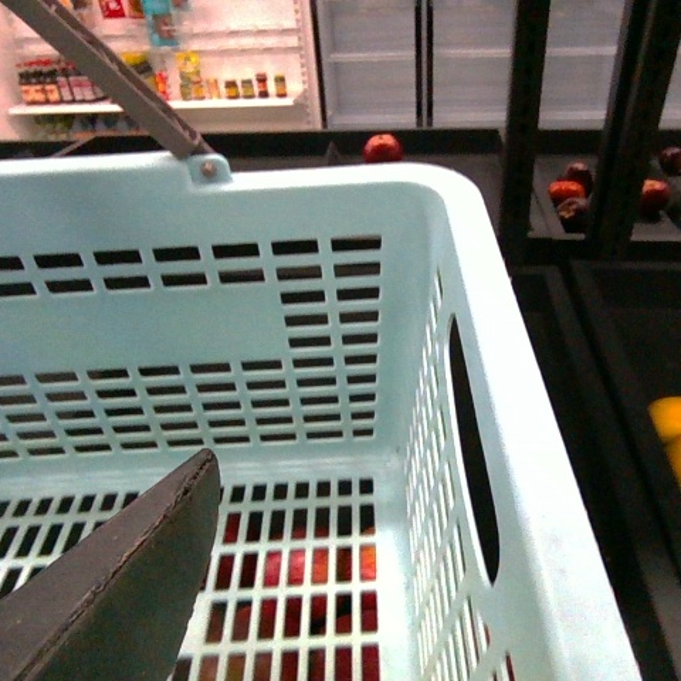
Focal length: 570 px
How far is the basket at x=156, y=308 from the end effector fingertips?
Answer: About 0.230 m.
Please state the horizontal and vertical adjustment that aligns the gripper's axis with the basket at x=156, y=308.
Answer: Left: 0.134 m, then down: 0.055 m.
